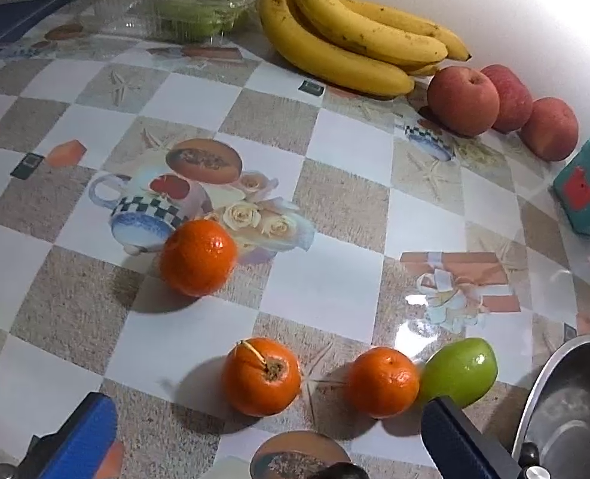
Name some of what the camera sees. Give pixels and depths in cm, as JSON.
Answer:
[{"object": "checked tablecloth", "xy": [69, 202], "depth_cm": 20.8}, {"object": "bananas", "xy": [355, 41], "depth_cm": 30.1}, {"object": "green fruit", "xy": [460, 372], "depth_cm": 16.9}]

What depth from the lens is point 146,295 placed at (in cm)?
18.9

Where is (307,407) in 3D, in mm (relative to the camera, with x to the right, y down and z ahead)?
(8, 86, 175)

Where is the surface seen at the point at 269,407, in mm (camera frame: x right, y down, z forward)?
(-11, 73, 149)

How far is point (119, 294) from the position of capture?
0.608 feet

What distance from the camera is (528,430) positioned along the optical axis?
19.0 centimetres

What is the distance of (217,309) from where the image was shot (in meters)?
0.194

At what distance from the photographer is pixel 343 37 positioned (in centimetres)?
30.2

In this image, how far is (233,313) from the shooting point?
19.4 cm

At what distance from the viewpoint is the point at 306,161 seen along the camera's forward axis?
265mm

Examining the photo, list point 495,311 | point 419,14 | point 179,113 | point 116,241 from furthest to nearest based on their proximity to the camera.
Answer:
point 419,14 > point 179,113 > point 495,311 > point 116,241

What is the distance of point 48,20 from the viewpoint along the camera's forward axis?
0.343 meters

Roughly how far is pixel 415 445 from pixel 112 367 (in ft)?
0.563

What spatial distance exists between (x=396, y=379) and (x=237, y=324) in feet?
0.289

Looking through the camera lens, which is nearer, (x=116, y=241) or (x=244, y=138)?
(x=116, y=241)

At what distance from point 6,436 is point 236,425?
0.127 metres

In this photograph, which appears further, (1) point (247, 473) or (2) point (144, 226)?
(2) point (144, 226)

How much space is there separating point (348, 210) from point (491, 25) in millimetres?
345
